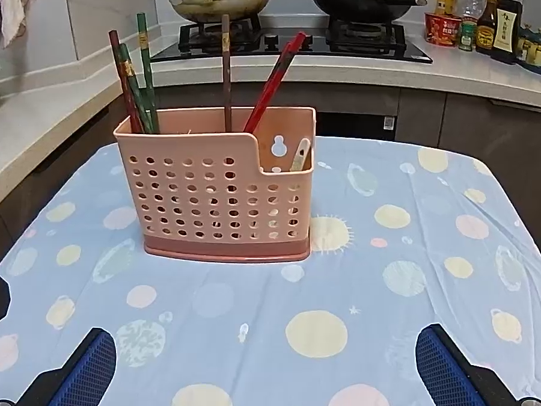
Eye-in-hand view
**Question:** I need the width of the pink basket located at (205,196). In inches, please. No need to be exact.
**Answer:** 7 inches

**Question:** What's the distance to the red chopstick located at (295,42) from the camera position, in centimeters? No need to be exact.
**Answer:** 29 centimeters

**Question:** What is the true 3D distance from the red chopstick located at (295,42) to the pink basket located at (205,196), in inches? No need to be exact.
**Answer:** 6 inches

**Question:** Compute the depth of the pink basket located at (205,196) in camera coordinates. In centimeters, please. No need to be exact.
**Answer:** 34 centimeters

